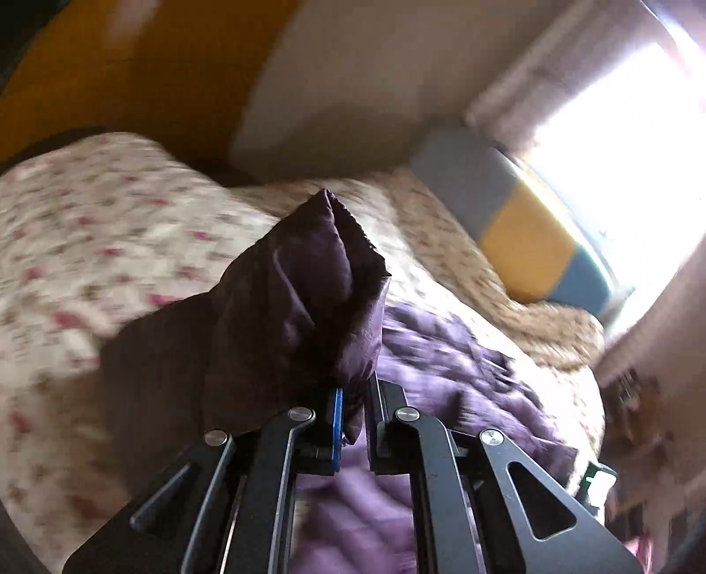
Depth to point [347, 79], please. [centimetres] 97.2 cm
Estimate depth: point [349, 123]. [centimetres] 109.1 cm
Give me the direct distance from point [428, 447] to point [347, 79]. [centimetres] 138.6 cm
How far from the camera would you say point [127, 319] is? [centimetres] 19.8 cm
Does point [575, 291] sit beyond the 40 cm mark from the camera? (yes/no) yes
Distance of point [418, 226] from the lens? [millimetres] 870 mm
